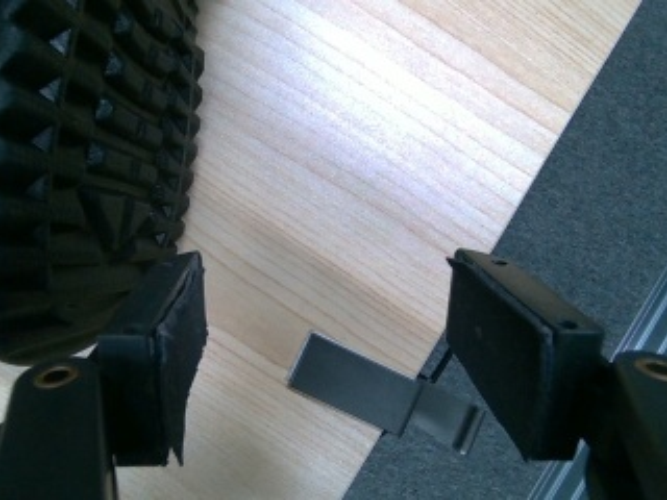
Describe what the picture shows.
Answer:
A gripper's two dark fingers reach over a pale wooden surface with a flat dark clip-like piece at its edge, a black ridged object on the left and grey carpet on the right.
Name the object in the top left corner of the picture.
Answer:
A black object with a bumpy, ridged surface
Depth of the point at column 372, row 386 from the viewer? [centimeters] Use a full sentence.
Answer:
Looking through the camera, the point at column 372, row 386 is about 16.3 centimetres away.
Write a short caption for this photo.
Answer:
Robot gripper above a wooden tabletop
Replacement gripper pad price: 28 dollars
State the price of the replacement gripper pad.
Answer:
28 dollars
